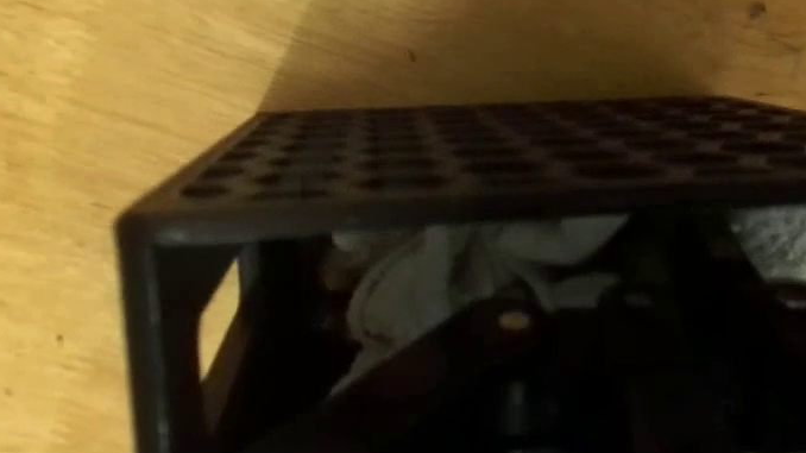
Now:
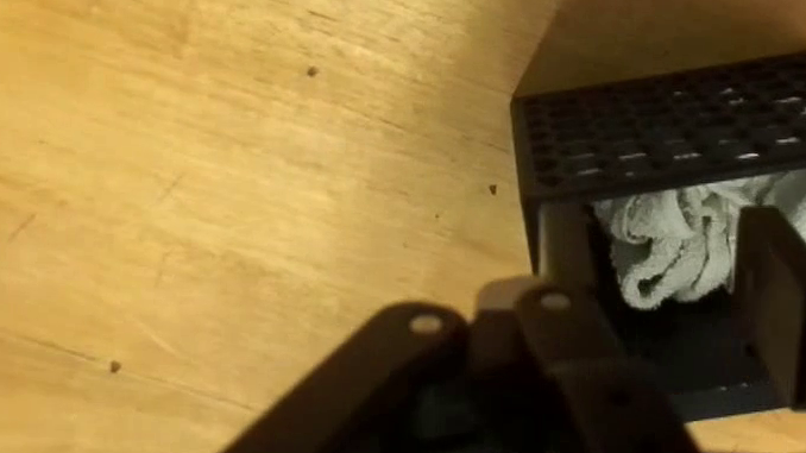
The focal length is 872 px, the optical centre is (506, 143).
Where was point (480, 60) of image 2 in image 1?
[114, 77]
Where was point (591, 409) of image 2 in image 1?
on the gripper
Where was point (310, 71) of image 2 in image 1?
out of view
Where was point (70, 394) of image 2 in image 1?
out of view
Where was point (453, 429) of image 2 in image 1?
on the gripper
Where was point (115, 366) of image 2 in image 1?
out of view
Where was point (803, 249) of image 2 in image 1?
on the gripper
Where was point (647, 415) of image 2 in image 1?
on the gripper
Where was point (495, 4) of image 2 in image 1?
out of view
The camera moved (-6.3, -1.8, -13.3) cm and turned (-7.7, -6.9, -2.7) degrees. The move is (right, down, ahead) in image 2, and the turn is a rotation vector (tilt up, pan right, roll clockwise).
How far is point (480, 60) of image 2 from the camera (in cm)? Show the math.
In image 1: (114, 77)
Lens distortion: small
Corrected for the turn = (114, 77) rotated by (7.7, 6.9, 2.7) degrees = (234, -53)
Parallax in x = 234 - 480 = -246 px
Pixels from centre = 234 - 506 = -272 px
Depth = (focal length * move right - pixels from centre * move ahead) / parallax = (872 * (-6.3) - (-272) * (-13.3)) / (-246) = (-5493.6 - 3617.6) / (-246) = -9111.2 / (-246) = 37.0 cm
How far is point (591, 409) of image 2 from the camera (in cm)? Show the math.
In image 1: it moves with the camera, so can't triangulate
Estimated depth: about 9.4 cm
